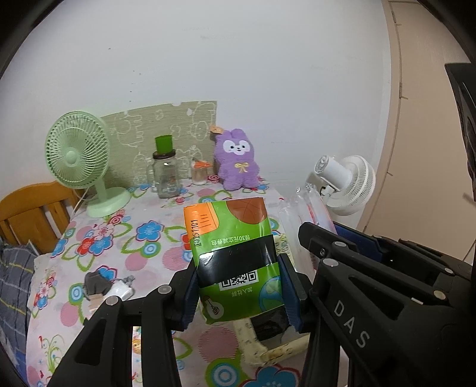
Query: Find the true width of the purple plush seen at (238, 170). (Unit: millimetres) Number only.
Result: 116
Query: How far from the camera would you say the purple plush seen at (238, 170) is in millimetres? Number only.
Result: 564
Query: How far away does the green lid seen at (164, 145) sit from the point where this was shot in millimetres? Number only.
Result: 463
